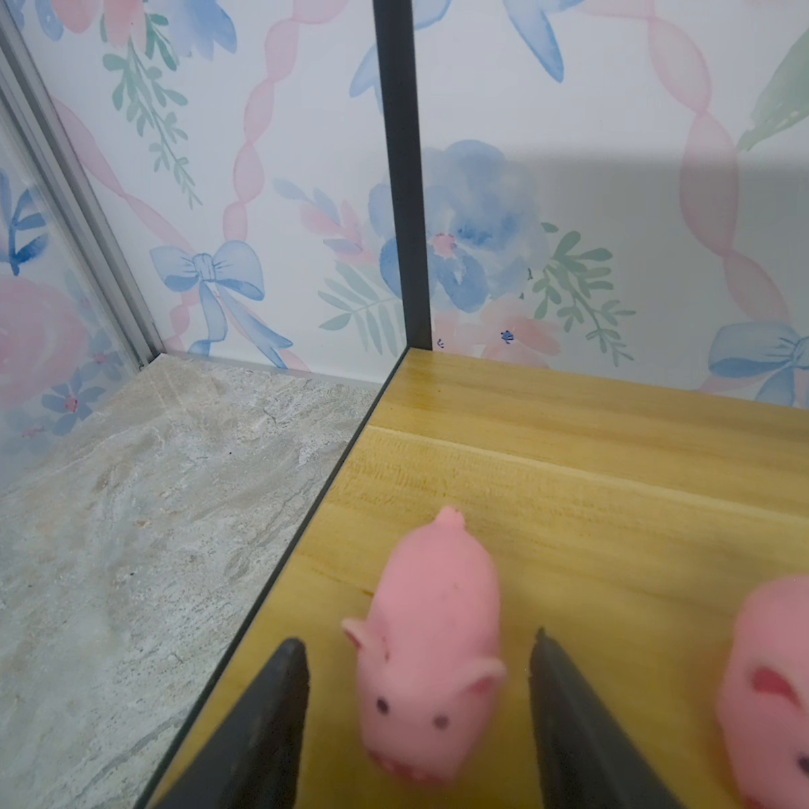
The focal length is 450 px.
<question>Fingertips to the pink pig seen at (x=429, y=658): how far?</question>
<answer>Estimated at 0.7 in.</answer>
